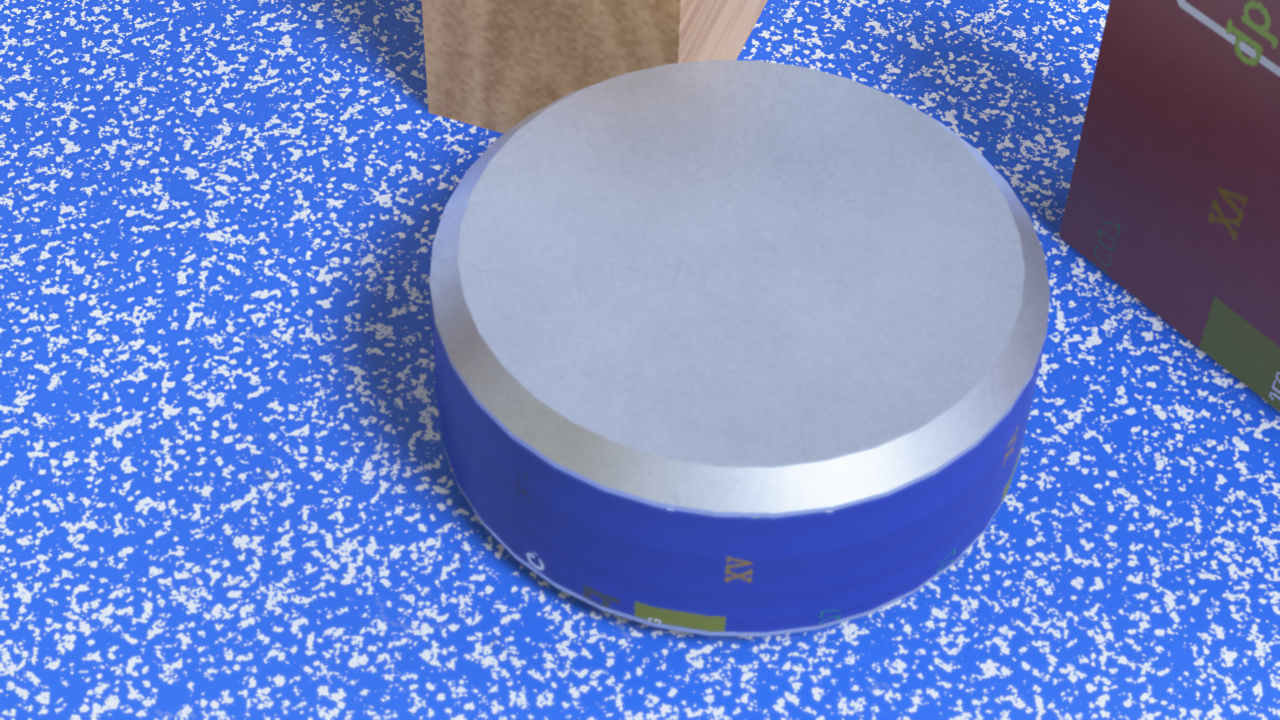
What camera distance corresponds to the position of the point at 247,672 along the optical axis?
1.043ft

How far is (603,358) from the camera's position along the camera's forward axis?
1.015 ft

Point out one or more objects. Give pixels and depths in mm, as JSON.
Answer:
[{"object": "can", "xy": [735, 345], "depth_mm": 311}]

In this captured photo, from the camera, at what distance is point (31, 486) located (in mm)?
338

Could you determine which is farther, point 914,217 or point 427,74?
point 427,74

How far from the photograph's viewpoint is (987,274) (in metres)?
0.321

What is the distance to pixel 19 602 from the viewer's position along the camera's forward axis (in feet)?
1.065

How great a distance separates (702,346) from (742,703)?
48mm

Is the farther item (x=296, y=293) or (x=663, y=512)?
(x=296, y=293)

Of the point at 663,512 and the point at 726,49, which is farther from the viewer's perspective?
the point at 726,49

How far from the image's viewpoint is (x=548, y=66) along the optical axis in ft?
1.225

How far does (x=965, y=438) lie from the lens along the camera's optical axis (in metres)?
0.306

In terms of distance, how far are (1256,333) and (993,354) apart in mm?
56

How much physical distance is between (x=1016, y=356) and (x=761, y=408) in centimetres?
3.6

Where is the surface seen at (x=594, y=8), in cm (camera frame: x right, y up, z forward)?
(-0.7, 5.3, 36.1)

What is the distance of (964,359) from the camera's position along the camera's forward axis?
1.019 feet

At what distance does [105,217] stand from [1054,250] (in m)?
0.149

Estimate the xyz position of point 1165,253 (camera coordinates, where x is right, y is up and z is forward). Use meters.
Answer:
(0.078, 0.016, 0.355)
